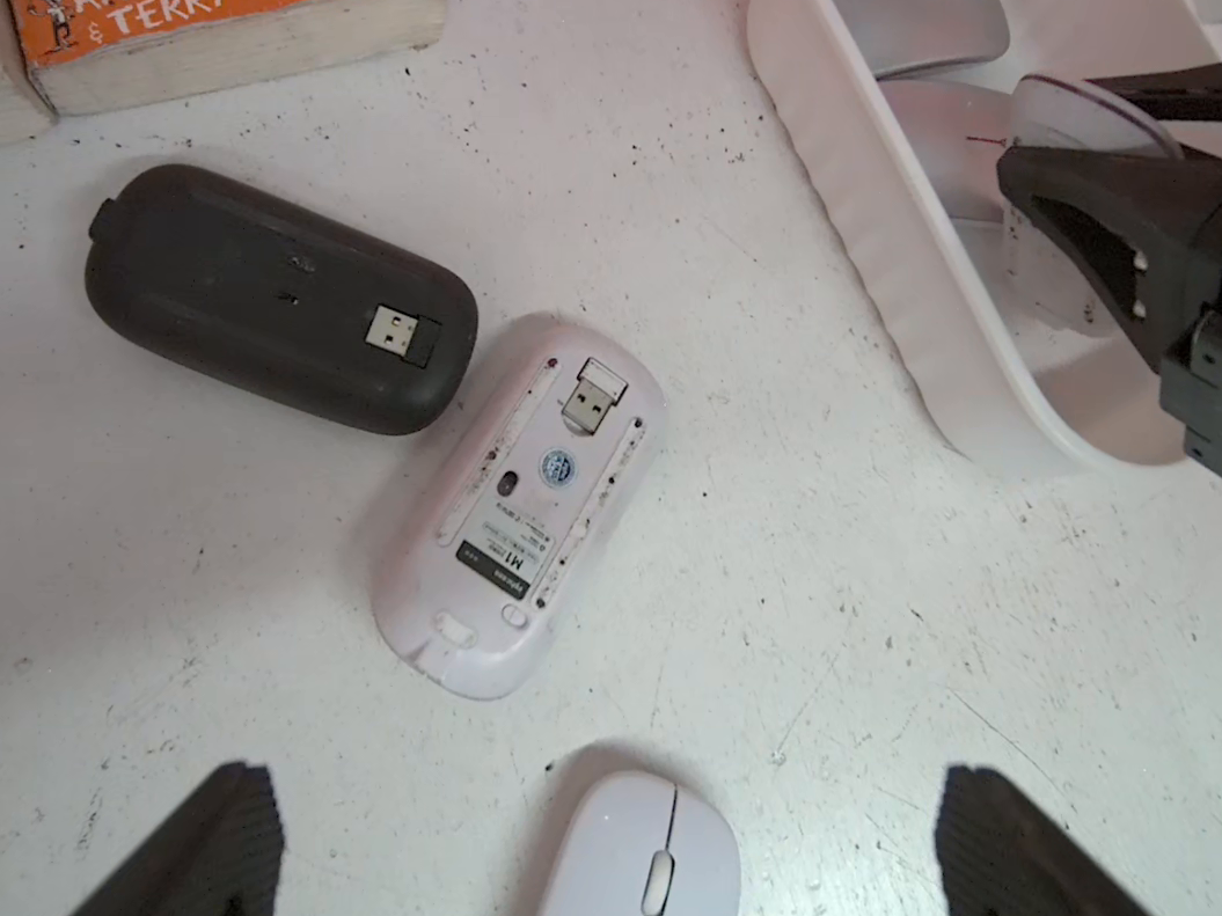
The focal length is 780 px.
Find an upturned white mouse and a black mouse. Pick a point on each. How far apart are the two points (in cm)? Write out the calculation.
Upturned white mouse: at (518, 508), depth ~ 23.3 cm
Black mouse: at (276, 297), depth ~ 23.2 cm
Difference in the image plane ~ 9.3 cm
Depth difference = 23.3 - 23.2 = 0.1 cm
Distance = sqrt(difference in the image plane**2 + depth difference**2) = sqrt(9.3**2 + 0.1**2) = 9.3 cm
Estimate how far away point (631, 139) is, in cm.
30.6
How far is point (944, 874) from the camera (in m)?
0.10
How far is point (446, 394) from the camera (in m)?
0.24
